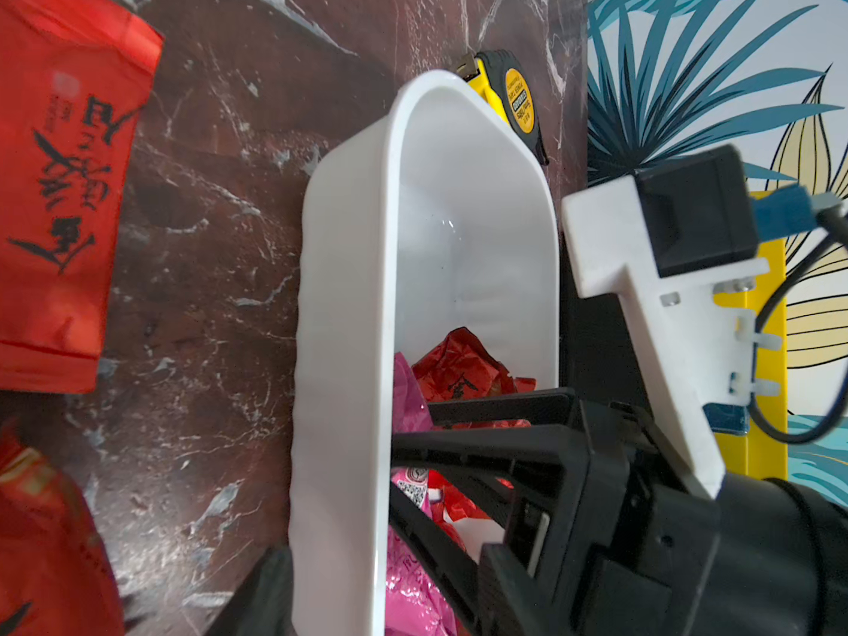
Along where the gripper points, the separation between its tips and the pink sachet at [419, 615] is 3.8 centimetres.
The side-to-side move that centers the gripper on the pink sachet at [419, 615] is 1.5 centimetres right.
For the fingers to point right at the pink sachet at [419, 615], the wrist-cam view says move down.
